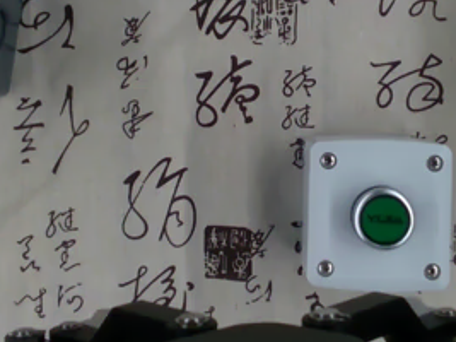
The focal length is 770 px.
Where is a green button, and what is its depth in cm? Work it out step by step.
Location: (385, 219)
Endpoints: (362, 209), (408, 232)
Size in the image = sqrt((408 - 362)^2 + (232 - 209)^2) = 51 px
Real size ≈ 2.4 cm
Distance from the camera = focal length * real size / size in the image = 770 * 2.4 / 51 = 36.2 cm
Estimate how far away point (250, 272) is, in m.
0.440
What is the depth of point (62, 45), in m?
0.441
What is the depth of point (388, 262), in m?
0.374
